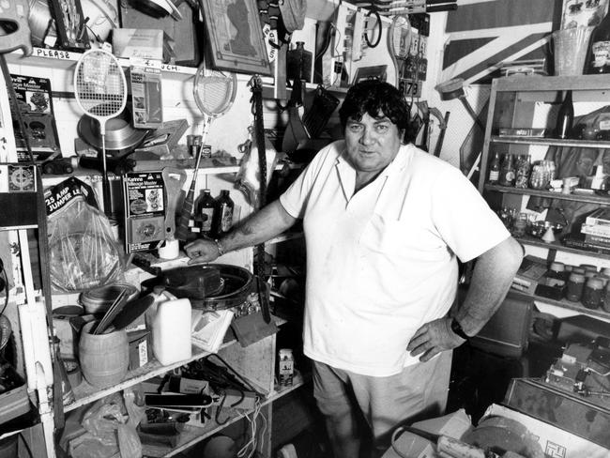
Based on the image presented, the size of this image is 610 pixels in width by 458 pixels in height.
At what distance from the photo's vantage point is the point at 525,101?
358 centimetres

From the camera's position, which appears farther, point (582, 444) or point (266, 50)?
point (266, 50)

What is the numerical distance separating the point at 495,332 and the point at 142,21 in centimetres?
318

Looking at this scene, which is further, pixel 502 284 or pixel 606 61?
pixel 606 61

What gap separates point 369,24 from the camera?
3098 millimetres

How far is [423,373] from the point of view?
82.1 inches

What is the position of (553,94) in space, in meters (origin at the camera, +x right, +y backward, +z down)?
(1.91, -3.46, -1.03)

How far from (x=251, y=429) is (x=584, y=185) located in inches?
116

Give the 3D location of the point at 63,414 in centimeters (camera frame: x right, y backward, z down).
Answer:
(-85, -159, 65)

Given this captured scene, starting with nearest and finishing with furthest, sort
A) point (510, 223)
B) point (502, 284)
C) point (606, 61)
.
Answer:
point (502, 284) < point (606, 61) < point (510, 223)

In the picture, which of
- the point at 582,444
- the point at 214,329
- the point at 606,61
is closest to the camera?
the point at 582,444

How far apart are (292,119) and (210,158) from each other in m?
0.60

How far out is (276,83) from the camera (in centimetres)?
238

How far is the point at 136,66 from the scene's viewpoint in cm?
174

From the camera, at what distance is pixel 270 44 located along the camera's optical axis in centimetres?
233

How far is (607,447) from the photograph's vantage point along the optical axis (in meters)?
1.38

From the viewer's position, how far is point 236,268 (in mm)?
2318

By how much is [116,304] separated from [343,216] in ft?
3.19

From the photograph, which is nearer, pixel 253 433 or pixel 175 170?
pixel 175 170

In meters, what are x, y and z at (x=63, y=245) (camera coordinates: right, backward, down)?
(-0.90, -1.68, 0.06)

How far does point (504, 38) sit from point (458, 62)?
400mm

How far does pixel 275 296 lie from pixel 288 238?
38 cm

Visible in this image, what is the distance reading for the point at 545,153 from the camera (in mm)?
3627
